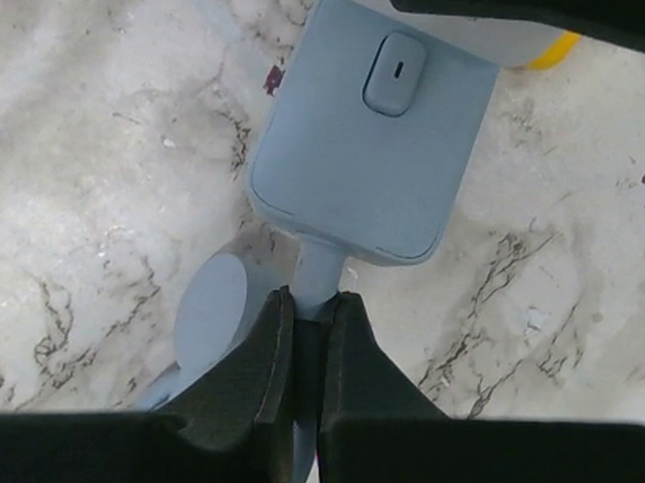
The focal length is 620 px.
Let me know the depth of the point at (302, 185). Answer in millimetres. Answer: Close to 125 millimetres.
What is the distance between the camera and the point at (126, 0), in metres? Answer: Roughly 0.182 metres.
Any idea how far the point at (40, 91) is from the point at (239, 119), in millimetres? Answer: 59 millimetres or so.
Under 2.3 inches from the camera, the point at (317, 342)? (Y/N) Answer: N
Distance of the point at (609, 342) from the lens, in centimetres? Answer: It's roughly 22.3 centimetres from the lens.
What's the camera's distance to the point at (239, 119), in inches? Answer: Roughly 7.6 inches from the viewpoint.
